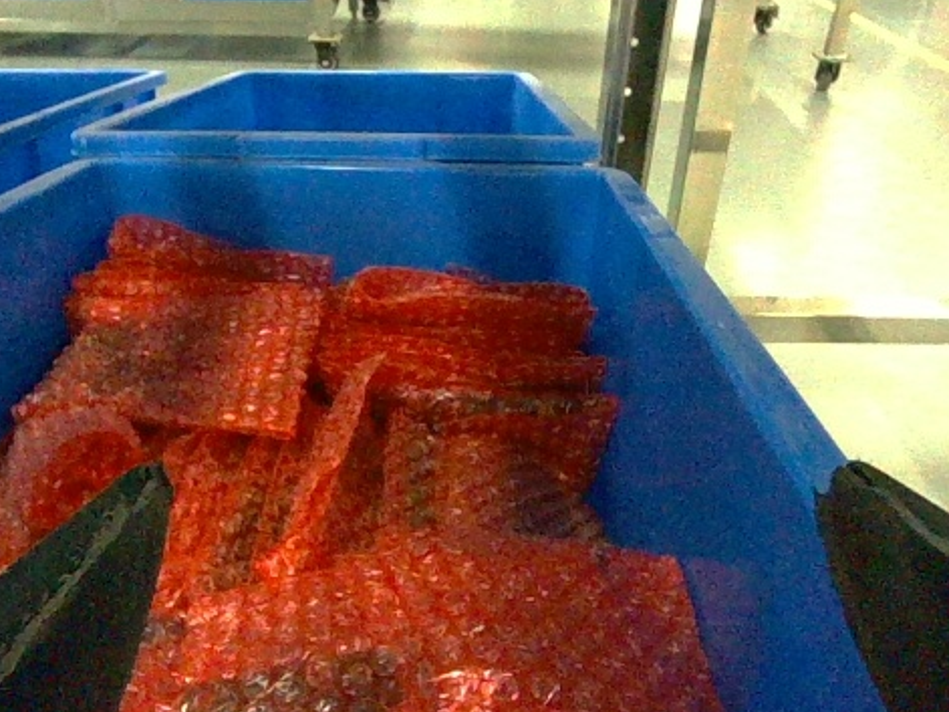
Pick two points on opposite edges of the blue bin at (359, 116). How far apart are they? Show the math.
Real size: about 34.7 cm
Endpoints: (124, 114), (579, 118)
Apparent size = sqrt((579 - 124)^2 + (118 - 114)^2) = 455 px
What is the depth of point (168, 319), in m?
0.436
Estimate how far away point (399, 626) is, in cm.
24.1
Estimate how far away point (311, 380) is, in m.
0.414
